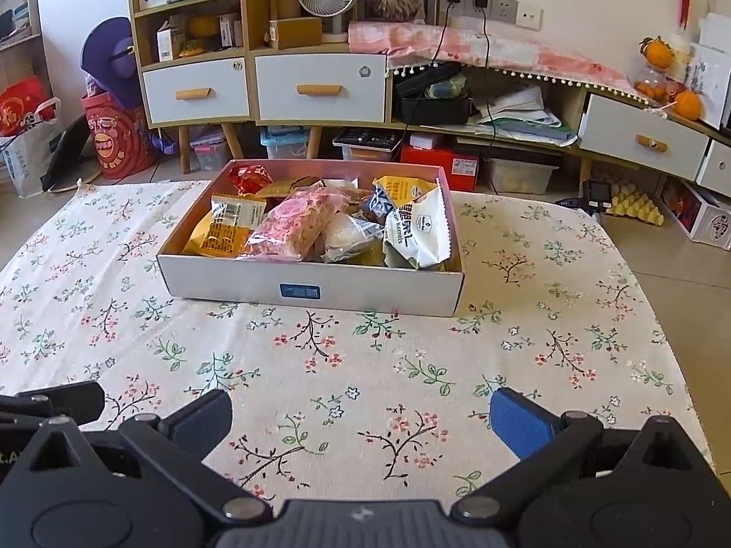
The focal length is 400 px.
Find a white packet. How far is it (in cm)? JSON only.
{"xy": [418, 230], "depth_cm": 28.5}
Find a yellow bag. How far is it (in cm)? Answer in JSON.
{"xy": [228, 228], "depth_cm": 31.6}
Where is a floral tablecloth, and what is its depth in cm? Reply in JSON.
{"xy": [551, 321], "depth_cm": 32.1}
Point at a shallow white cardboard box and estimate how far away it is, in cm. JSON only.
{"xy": [311, 287], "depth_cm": 31.2}
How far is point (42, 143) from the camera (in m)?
1.166
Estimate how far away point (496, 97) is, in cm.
100.9
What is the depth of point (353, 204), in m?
0.344
